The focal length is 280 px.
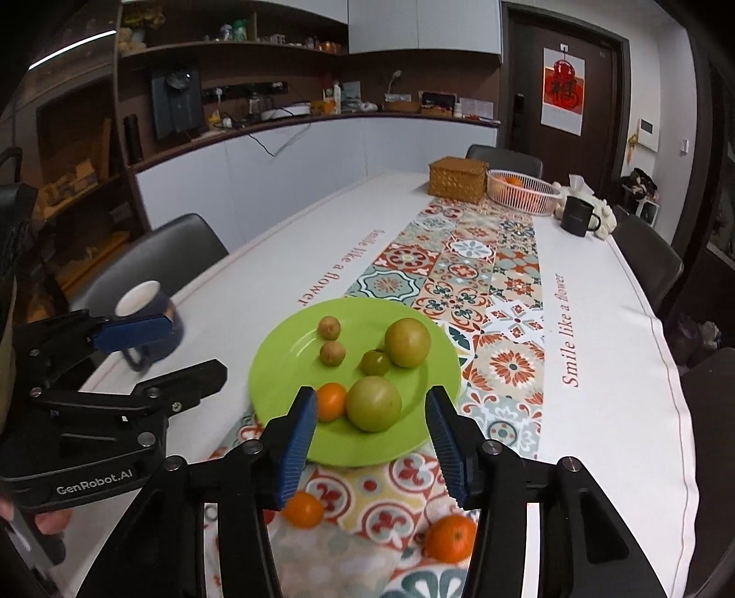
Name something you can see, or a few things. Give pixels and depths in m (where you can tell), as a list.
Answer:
- dark blue mug (175, 336)
- orange (331, 401): 0.239 m
- green plate (285, 368): 0.296 m

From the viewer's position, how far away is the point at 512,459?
63mm

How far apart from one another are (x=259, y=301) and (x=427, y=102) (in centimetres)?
193.6

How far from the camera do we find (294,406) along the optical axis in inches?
3.99

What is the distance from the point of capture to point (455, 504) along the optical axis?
190 mm

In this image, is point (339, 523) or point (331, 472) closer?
point (339, 523)

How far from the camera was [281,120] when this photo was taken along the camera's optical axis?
1055 mm

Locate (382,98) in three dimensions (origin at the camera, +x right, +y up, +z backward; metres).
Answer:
(0.081, 1.650, -1.676)

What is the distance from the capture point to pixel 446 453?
0.253ft

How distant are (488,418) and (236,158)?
1.180 m

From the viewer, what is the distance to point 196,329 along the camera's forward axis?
0.358 meters

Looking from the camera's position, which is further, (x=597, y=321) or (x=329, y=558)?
(x=597, y=321)

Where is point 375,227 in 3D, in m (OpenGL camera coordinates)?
(0.008, 0.193, -0.589)

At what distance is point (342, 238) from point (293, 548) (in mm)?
515

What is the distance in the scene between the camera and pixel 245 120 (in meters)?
1.155

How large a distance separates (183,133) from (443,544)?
1606mm

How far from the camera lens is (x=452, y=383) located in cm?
26.3

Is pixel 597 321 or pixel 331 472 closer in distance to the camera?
pixel 331 472
